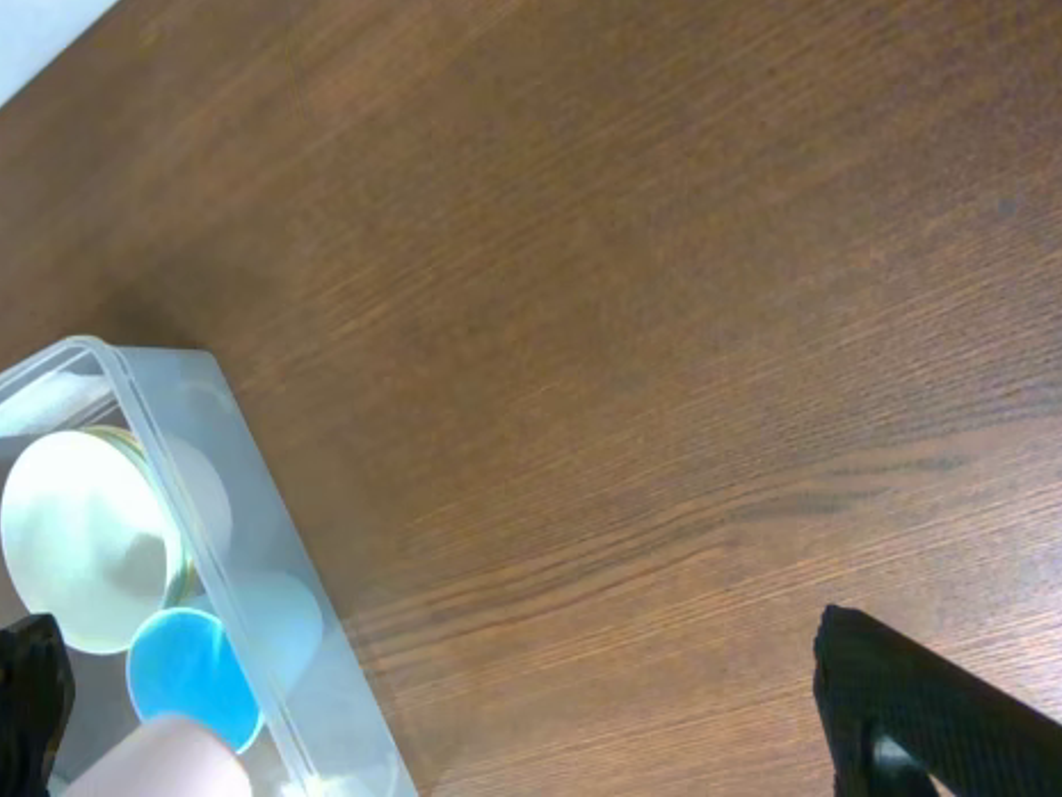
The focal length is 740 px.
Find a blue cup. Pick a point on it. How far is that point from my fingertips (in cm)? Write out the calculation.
Where the fingertips would meet: at (423, 655), depth ≈ 9.5 cm
Blue cup: at (186, 674), depth ≈ 35.3 cm
Forward = object depth - fingertip depth = 35.3 - 9.5 = 25.8 cm
Right of the fingertips ≈ -11.4 cm
Down from the fingertips ≈ 10.5 cm
Straight-line distance = √(forward² + right² + down²) = √(25.8² + (-11.4)² + 10.5²) = 30.1 cm
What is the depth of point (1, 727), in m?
0.08
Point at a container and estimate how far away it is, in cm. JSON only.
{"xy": [154, 393], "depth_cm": 36.2}
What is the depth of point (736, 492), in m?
0.34
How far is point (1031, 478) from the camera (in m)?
0.30
